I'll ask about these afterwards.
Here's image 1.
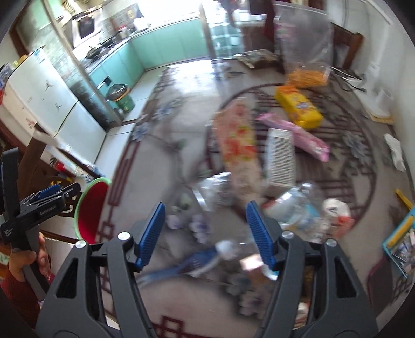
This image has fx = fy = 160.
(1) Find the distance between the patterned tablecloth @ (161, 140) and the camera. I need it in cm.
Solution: 38.1
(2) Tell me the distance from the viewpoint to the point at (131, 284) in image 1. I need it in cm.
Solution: 4.2
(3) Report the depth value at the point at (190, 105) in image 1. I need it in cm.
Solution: 42.6
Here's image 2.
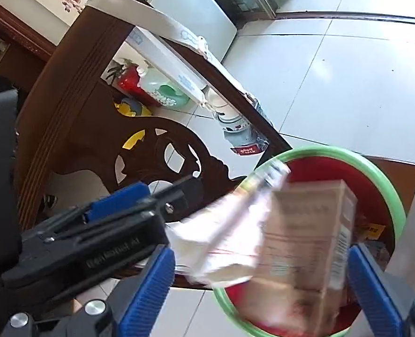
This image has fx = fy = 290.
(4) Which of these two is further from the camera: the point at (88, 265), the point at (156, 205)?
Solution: point at (156, 205)
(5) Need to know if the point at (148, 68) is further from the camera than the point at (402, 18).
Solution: yep
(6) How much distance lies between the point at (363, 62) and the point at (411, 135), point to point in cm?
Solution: 42.3
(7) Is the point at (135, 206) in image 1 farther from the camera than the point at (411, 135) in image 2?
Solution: nope
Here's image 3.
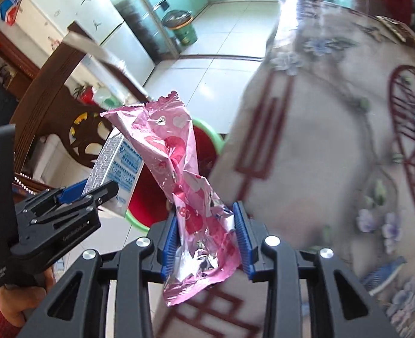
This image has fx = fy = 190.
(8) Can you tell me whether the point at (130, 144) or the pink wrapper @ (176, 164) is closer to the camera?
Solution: pink wrapper @ (176, 164)
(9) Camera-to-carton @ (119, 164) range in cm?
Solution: 20.3
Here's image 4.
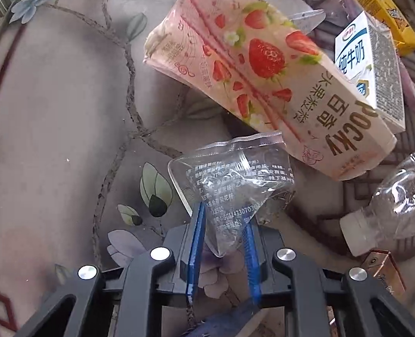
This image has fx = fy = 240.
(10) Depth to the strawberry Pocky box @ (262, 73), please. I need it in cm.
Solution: 12.0
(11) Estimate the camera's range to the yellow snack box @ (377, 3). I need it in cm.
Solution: 17.4
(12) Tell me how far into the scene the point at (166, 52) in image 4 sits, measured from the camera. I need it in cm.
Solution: 13.8
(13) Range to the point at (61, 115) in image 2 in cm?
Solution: 35.9
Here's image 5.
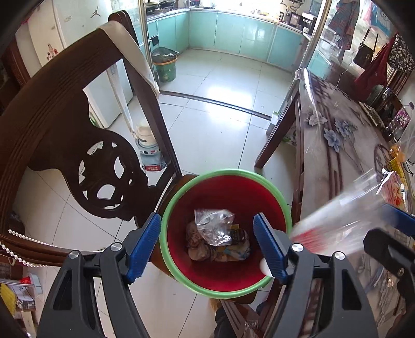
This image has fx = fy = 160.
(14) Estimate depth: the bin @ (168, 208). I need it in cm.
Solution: 27.8
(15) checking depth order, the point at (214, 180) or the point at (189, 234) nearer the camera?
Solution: point at (214, 180)
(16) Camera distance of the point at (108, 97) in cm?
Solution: 103.9
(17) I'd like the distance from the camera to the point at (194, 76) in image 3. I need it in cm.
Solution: 136.7
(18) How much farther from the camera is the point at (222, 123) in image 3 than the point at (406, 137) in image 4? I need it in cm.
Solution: 95.3
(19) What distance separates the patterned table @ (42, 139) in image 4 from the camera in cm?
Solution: 14.3
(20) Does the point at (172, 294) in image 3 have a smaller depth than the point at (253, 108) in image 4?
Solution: yep
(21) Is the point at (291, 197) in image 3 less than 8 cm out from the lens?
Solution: nope
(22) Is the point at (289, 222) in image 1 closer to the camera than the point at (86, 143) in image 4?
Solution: nope
